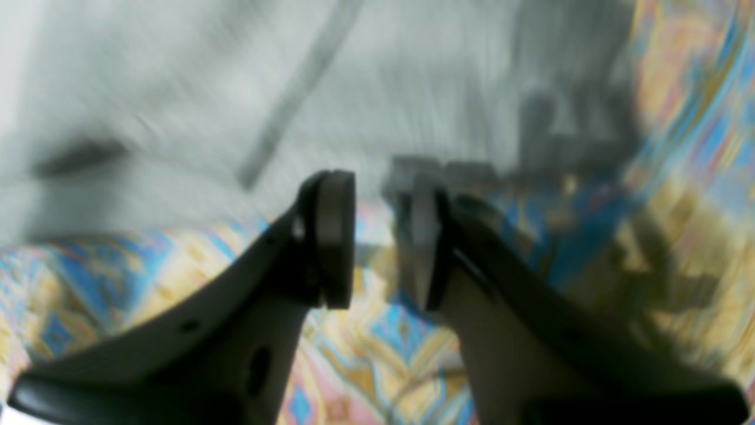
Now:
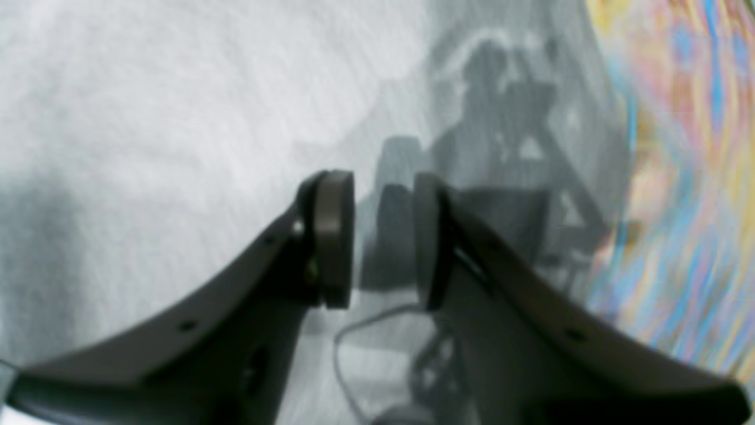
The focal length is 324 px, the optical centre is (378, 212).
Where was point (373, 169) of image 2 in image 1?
[379, 67]
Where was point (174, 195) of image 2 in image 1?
[201, 129]
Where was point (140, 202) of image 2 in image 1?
[174, 141]
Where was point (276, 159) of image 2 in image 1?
[286, 77]
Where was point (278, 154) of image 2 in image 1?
[287, 72]
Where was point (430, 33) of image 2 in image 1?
out of view
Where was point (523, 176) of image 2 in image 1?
[545, 39]
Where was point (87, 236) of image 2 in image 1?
[133, 181]
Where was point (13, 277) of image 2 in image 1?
[79, 228]
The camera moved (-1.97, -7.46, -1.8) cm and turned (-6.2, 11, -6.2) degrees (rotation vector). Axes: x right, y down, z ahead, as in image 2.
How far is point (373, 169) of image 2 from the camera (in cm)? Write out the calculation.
In image 1: (379, 67)
Lens distortion: small
Without the rotation = (379, 67) rotated by (6.2, -11, 6.2) degrees = (333, 18)
Shift in y = 18 − 169 = -151 px
Pixels from centre = 18 − 212 = -194 px
Depth = (focal length × move down − pixels from centre × move ahead) / shift = (324 × (-7.46) − (-194) × (-1.8)) / (-151) = (-2417.04 − 349.2) / (-151) = -2766.24 / (-151) = 18.3 cm
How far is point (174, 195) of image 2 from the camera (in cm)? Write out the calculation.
In image 1: (201, 129)
Lens distortion: small
Without the rotation = (201, 129) rotated by (6.2, -11, 6.2) degrees = (114, 49)
Shift in y = 49 − 195 = -146 px
Pixels from centre = 49 − 212 = -163 px
Depth = (focal length × move down − pixels from centre × move ahead) / shift = (324 × (-7.46) − (-163) × (-1.8)) / (-146) = (-2417.04 − 293.4) / (-146) = -2710.44 / (-146) = 18.6 cm
